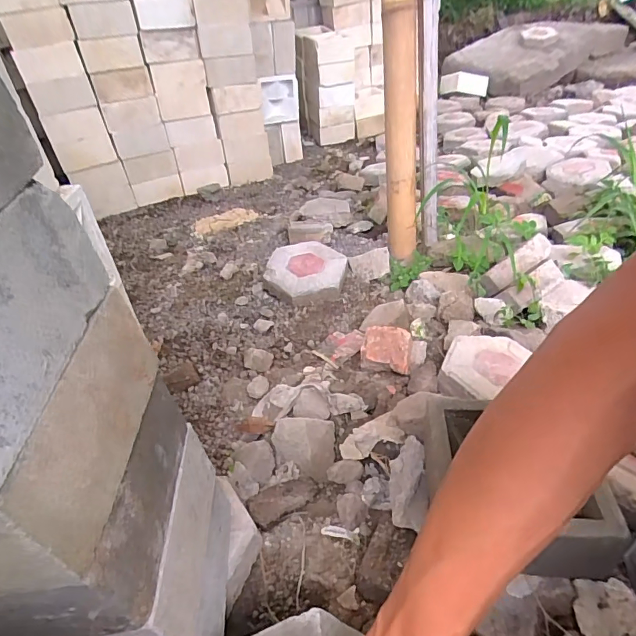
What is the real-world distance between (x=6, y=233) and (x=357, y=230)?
119.2cm

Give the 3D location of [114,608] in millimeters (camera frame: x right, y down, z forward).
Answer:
(-146, 209, 318)

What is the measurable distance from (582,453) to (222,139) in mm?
1706

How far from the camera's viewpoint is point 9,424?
0.784 ft

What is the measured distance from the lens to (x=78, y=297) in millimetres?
317

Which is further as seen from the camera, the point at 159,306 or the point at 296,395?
the point at 159,306

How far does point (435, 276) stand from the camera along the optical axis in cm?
105.6

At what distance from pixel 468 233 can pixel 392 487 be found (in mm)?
853

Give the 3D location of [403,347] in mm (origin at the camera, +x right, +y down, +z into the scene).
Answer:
(164, 57, 850)

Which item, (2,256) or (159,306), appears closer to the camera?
(2,256)

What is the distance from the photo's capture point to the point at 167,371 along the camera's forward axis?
927mm

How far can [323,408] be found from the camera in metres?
0.792

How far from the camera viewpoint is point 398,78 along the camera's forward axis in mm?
1043

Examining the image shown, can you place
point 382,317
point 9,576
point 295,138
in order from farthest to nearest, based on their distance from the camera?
point 295,138 → point 382,317 → point 9,576

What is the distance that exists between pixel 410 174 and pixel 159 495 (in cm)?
101.2

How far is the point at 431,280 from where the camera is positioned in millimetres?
1040

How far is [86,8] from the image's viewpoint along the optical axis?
1.235 metres

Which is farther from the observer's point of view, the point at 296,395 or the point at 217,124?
the point at 217,124

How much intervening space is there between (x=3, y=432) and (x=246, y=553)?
456mm

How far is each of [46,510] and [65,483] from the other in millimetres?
21

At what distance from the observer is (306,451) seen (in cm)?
71.7

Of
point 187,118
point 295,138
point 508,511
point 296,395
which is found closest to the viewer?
point 508,511

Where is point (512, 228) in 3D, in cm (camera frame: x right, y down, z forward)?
(53.0, -24.3, 121.0)
